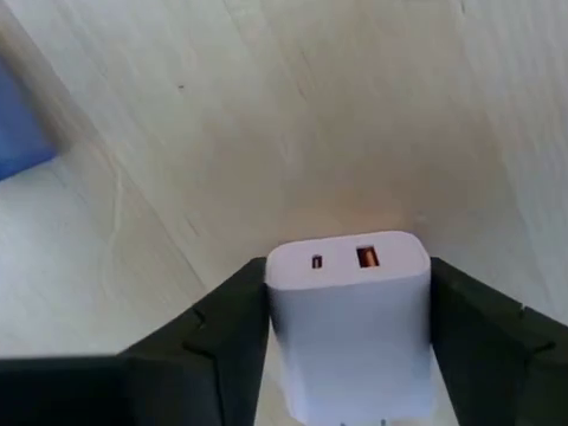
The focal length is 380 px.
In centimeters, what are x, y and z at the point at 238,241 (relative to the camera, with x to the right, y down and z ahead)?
(-1.3, 0.8, 11.3)

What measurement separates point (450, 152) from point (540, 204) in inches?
1.25

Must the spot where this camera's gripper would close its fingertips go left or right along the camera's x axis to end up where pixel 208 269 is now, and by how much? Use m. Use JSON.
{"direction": "left", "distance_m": 0.042}

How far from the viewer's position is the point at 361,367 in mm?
92

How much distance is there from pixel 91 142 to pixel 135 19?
34 mm

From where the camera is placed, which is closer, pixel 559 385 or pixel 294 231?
pixel 559 385

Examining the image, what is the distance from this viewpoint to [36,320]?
0.127 meters

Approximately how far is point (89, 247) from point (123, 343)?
0.115 feet

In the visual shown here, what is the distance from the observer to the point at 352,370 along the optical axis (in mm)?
92

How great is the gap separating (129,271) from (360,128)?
8.0 centimetres

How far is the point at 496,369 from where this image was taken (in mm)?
66

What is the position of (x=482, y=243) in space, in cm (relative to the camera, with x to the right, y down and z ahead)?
(5.9, 0.9, 10.9)

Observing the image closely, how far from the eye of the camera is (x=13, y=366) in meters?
0.037

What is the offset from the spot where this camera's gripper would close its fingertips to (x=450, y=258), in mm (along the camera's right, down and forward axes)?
(31, -4, 3)

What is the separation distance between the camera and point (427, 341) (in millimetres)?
91

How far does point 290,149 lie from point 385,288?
0.143 ft

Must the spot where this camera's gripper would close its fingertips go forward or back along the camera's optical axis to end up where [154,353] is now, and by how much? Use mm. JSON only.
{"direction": "back", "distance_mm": 48}

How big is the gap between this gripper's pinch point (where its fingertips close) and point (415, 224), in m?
0.024

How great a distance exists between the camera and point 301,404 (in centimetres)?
9.8

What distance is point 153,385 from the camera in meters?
0.043

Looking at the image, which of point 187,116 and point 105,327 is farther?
point 105,327

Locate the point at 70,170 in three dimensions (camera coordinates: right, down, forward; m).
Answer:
(-0.058, -0.011, 0.109)

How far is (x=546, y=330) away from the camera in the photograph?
61 millimetres

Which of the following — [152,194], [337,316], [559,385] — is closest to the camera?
[559,385]

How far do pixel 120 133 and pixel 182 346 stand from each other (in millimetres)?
66

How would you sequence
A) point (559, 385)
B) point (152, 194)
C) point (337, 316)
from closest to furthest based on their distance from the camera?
point (559, 385), point (337, 316), point (152, 194)

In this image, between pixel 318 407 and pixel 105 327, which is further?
pixel 105 327
